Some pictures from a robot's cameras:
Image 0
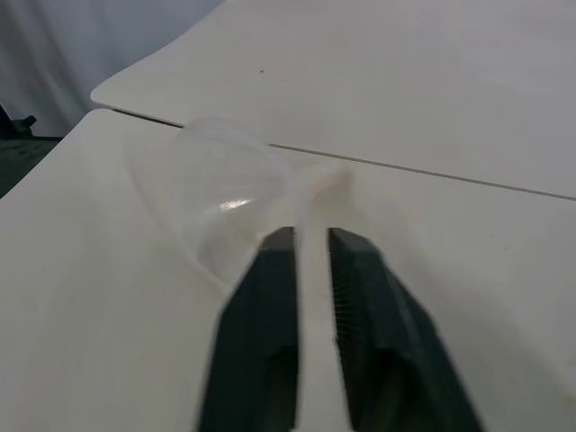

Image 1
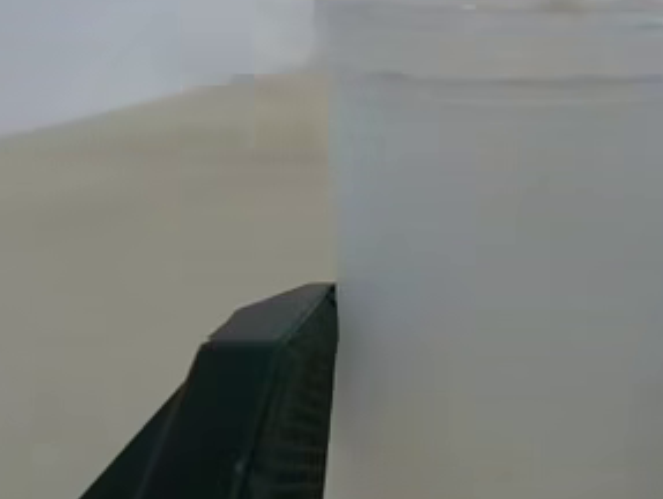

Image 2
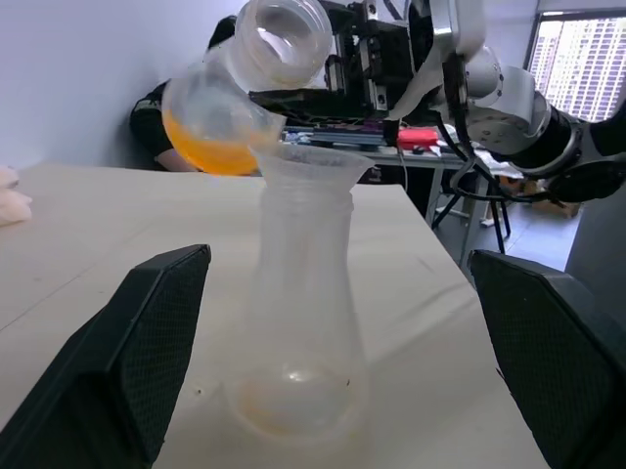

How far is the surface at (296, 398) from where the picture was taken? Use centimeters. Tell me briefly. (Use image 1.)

Estimated at 7.6 cm.

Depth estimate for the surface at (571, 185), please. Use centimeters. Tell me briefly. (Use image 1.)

Looks like 8.2 cm.

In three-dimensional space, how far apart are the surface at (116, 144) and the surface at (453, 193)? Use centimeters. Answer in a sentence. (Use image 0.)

That's roughly 19.2 cm.

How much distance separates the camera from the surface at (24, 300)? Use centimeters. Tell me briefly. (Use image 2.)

Approximately 33.2 cm.

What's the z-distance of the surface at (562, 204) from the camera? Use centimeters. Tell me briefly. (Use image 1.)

About 8.4 cm from the camera.

